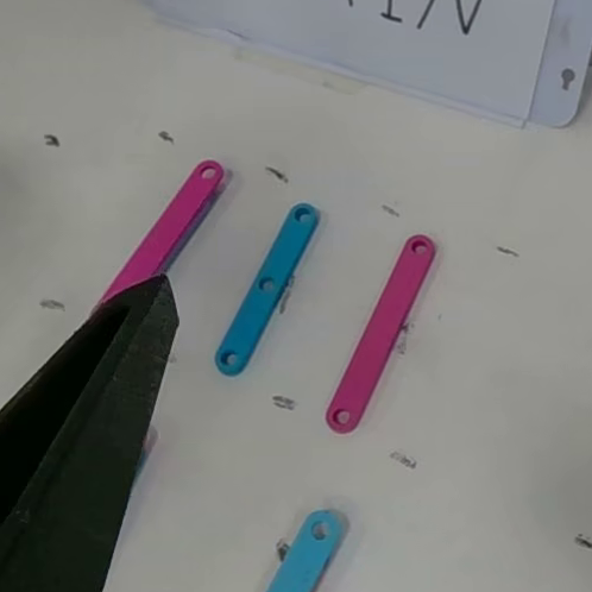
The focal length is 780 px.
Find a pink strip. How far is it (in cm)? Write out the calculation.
Location: (373, 352)
Edges: (336, 430), (427, 236)
Size in pixels = √((427 - 336)² + (430 - 236)²) = 214 px
True size ≈ 12.9 cm
Depth = focal length × true size / size in pixels = 780 × 12.9 / 214 = 47.0 cm
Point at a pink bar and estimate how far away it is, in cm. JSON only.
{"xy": [177, 221], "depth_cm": 48.8}
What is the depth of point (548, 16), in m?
0.456
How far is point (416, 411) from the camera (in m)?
0.429
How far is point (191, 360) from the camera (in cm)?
45.9
